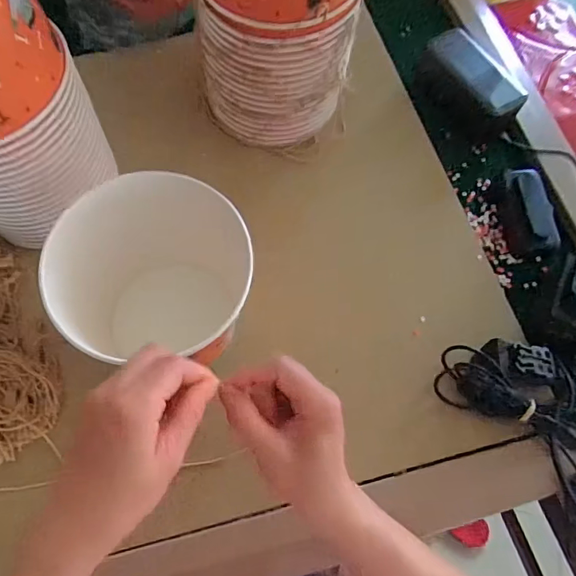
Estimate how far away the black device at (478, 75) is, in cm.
54.0
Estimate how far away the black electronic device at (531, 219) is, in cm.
50.0
